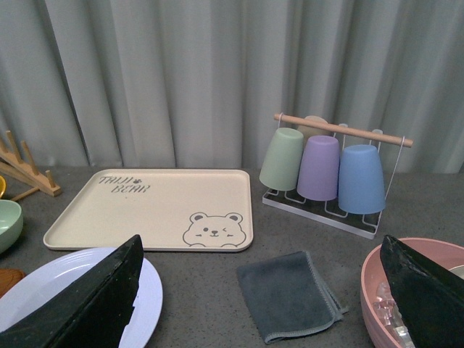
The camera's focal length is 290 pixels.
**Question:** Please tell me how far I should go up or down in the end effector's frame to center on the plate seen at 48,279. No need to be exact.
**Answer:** 0.27 m down.

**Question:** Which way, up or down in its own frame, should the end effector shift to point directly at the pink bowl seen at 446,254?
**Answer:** Down.

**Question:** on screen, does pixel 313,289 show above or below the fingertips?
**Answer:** Below.

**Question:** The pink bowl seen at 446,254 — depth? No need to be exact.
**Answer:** 0.39 m.

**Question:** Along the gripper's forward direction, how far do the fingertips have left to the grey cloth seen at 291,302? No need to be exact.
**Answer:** 0.19 m.

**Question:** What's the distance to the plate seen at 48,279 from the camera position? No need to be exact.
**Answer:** 0.42 m.

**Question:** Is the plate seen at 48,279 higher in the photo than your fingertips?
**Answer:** No.

